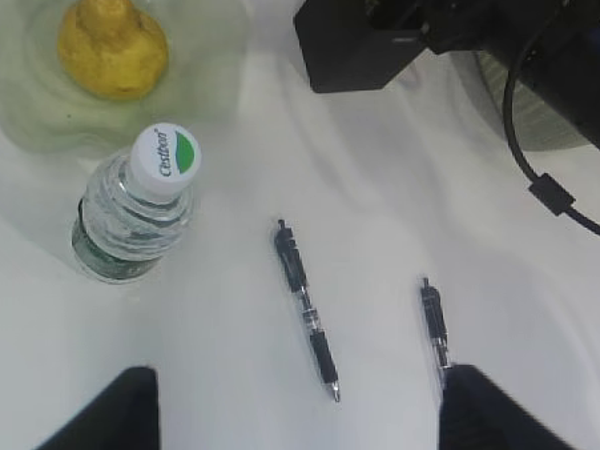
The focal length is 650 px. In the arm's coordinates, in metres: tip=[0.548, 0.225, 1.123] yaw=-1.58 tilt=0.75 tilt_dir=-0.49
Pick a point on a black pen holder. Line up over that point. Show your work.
Black pen holder: pixel (351, 55)
Spot straight below the gripper: (83, 420)
Error right in the picture ~ 0.168 m
Error up in the picture ~ 0.278 m
Picture right, in the arm's axes = (cos(yaw), sin(yaw)) = (cos(-1.58), sin(-1.58)) = (-0.009, -1.000)
Picture up, in the arm's axes = (-sin(yaw), cos(yaw)) = (1.000, -0.009)
Move = error right * picture right + error up * picture up = 0.168 * (-0.009, -1.000) + 0.278 * (1.000, -0.009) = (0.276, -0.171) m
Target = tip + move = (0.548, 0.225) + (0.276, -0.171) = (0.824, 0.054) m
Length of the move = sqrt(0.276**2 + (-0.171)**2) = 0.325 m
Already lined up (within 0.02 m)? 0.325 >= 0.02, so no
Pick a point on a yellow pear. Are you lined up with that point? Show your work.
Yellow pear: pixel (112, 48)
Spot straight below the gripper: (83, 420)
Error right in the picture ~ -0.011 m, ignoring height (the point only appears right of the landing spot because of the viewpoint)
Error up in the picture ~ 0.240 m
Picture right, in the arm's axes = (cos(yaw), sin(yaw)) = (cos(-1.58), sin(-1.58)) = (-0.009, -1.000)
Picture up, in the arm's axes = (-sin(yaw), cos(yaw)) = (1.000, -0.009)
Move = error right * picture right + error up * picture up = -0.011 * (-0.009, -1.000) + 0.240 * (1.000, -0.009) = (0.240, 0.009) m
Target = tip + move = (0.548, 0.225) + (0.240, 0.009) = (0.788, 0.234) m
Length of the move = sqrt(0.240**2 + 0.009**2) = 0.240 m
Lined up (within 0.02 m)? 0.240 >= 0.02, so no
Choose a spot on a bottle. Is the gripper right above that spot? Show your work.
Bottle: pixel (139, 196)
Spot straight below the gripper: (83, 420)
Error right in the picture ~ -0.001 m
Error up in the picture ~ 0.107 m
Picture right, in the arm's axes = (cos(yaw), sin(yaw)) = (cos(-1.58), sin(-1.58)) = (-0.009, -1.000)
Picture up, in the arm's axes = (-sin(yaw), cos(yaw)) = (1.000, -0.009)
Move = error right * picture right + error up * picture up = -0.001 * (-0.009, -1.000) + 0.107 * (1.000, -0.009) = (0.107, 0.000) m
Target = tip + move = (0.548, 0.225) + (0.107, 0.000) = (0.655, 0.225) m
Length of the move = sqrt(0.107**2 + 0.000**2) = 0.107 m
Lined up (within 0.02 m)? 0.107 >= 0.02, so no
